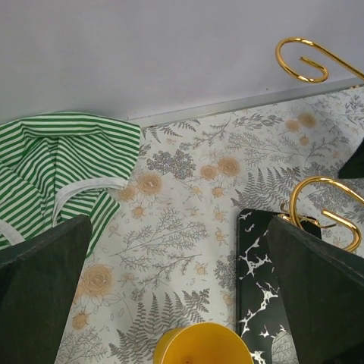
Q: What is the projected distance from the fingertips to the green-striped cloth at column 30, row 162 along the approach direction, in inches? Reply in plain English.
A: Along the gripper's pointing direction, the green-striped cloth at column 30, row 162 lies ahead of the fingertips by 9.4 inches.
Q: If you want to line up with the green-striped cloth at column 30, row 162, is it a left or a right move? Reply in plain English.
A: Horizontally, the green-striped cloth at column 30, row 162 is offset from the gripper to the left.
